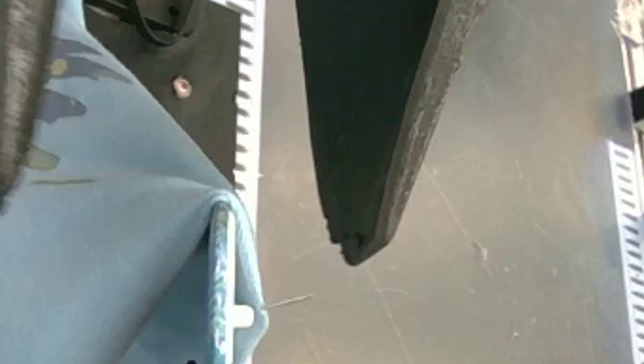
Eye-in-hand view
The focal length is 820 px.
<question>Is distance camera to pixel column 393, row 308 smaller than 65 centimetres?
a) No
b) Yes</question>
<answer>b)</answer>
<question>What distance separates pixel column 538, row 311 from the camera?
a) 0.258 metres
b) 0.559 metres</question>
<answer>b)</answer>
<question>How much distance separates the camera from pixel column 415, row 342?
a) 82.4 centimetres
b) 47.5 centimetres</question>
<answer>b)</answer>
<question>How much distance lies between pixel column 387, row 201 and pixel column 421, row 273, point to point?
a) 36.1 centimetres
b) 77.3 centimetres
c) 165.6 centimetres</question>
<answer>a)</answer>
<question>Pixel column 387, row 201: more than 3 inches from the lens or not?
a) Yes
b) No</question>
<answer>a)</answer>
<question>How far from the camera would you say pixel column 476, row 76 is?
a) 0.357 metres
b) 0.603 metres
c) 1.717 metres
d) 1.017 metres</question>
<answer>b)</answer>
